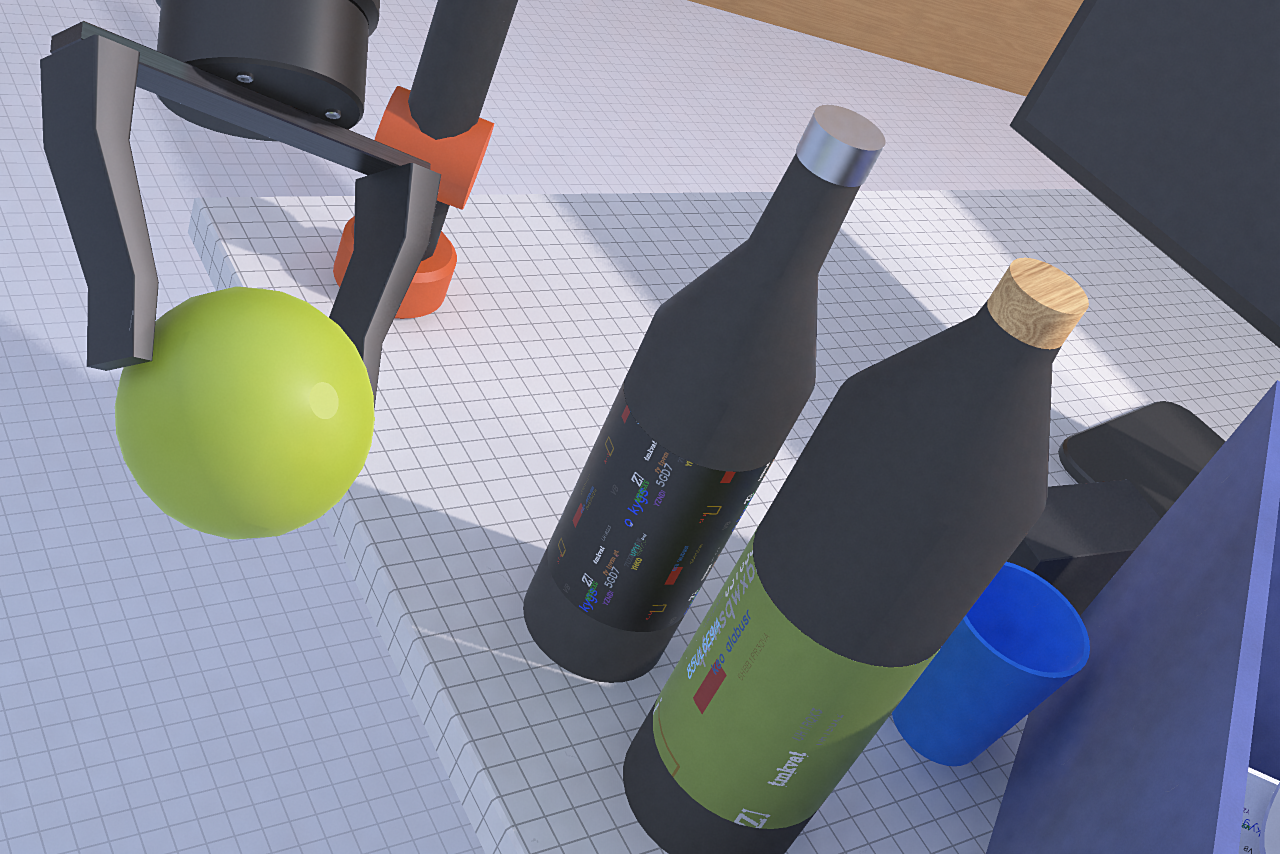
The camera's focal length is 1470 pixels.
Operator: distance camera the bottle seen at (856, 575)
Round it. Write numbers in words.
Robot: Fifty-four centimetres.
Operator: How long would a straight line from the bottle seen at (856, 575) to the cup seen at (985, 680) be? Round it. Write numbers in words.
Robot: Twenty centimetres.
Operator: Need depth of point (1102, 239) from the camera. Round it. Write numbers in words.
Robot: One hundred thirty centimetres.
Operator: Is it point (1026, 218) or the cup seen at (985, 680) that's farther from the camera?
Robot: Point (1026, 218).
